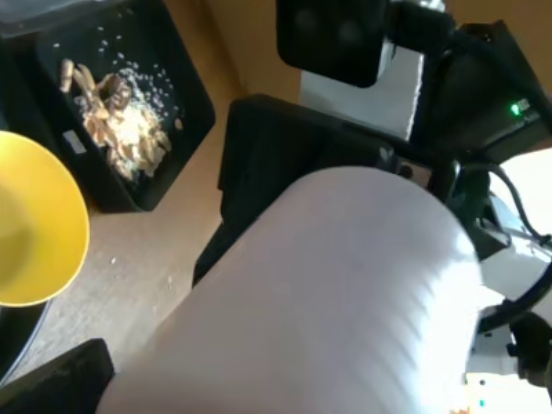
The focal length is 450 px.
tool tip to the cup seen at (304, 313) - 0.7 in.
